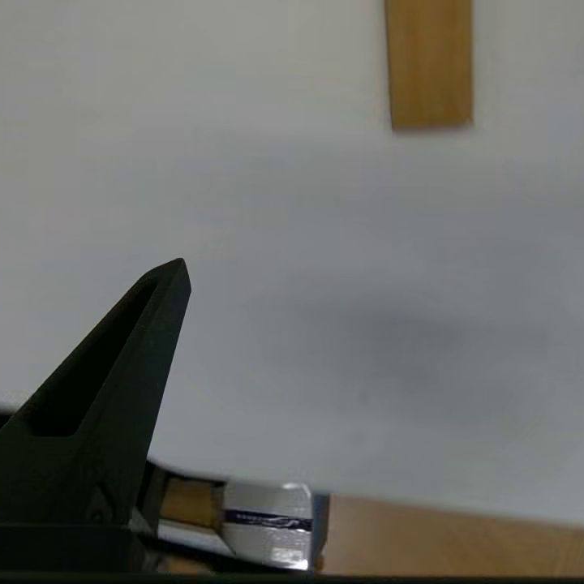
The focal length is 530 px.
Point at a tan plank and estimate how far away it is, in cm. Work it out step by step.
Position in the image: (421, 90)
Edges: (388, 64), (470, 64)
Apparent span = 470 − 388 = 82 px
Physical span ≈ 3.5 cm
Distance = focal length × physical span ÷ apparent span = 530 × 3.5 ÷ 82 = 22.6 cm
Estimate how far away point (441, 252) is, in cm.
25.1
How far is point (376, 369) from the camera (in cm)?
27.1
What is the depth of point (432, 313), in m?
0.260
